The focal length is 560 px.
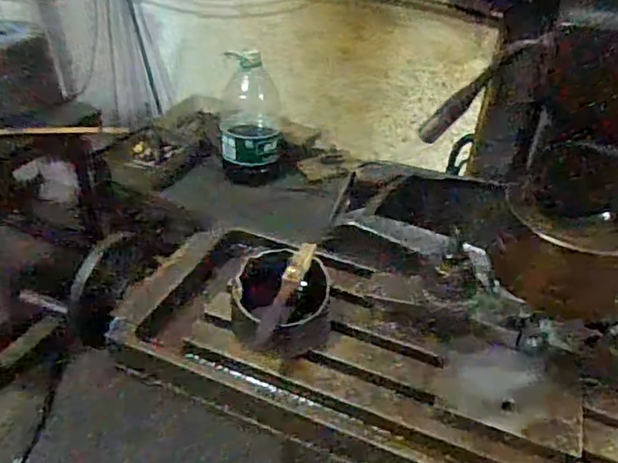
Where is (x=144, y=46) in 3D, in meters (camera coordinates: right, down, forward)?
(-0.610, -0.690, 2.063)

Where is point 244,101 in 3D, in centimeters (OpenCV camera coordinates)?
(-18.5, -37.3, 159.4)

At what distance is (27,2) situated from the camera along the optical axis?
72.66 inches

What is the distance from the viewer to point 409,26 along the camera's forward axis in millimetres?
1687

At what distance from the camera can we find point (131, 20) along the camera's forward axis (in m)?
2.012

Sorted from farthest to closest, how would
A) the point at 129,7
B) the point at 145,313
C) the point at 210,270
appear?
the point at 129,7
the point at 210,270
the point at 145,313

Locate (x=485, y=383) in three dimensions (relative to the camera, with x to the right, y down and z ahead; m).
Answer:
(0.169, 0.146, 0.532)

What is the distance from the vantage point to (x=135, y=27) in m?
2.028

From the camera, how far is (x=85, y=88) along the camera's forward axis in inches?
79.90

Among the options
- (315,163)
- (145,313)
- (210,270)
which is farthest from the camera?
(315,163)

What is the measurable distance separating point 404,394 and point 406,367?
3.0 cm

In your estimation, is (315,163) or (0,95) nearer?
(0,95)

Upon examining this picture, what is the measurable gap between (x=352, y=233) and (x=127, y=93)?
1638mm

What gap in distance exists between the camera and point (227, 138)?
156.5cm

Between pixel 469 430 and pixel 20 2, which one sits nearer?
pixel 469 430

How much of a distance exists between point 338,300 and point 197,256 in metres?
0.202

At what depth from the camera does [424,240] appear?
677mm

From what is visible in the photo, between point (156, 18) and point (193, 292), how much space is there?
1648 mm

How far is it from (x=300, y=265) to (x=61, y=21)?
1.736 m

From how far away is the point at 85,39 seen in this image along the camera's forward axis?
1977 mm

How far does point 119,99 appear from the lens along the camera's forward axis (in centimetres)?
209.9

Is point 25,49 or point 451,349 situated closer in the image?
point 451,349

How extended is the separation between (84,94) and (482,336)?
1.887 meters
